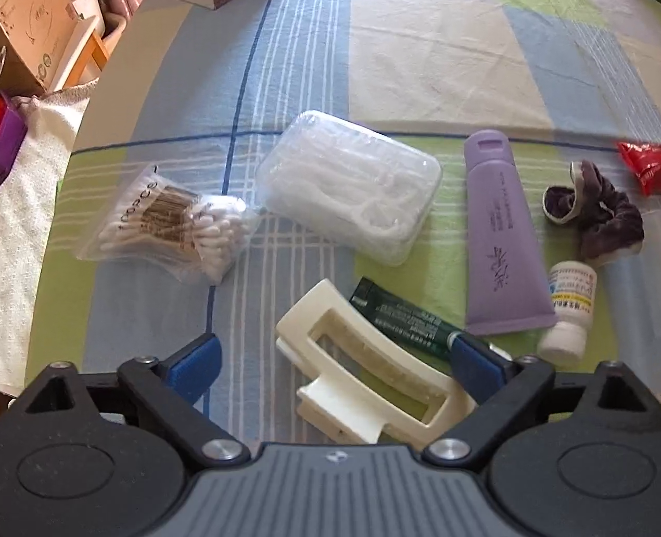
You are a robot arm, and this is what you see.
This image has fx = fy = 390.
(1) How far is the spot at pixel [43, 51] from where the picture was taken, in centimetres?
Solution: about 68.5cm
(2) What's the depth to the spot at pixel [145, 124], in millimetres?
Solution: about 236mm
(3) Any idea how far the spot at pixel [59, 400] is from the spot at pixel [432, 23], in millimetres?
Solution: about 344mm
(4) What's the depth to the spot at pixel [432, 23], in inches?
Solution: about 10.6in
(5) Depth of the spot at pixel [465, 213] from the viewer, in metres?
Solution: about 0.208m
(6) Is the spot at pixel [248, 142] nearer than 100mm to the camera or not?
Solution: no
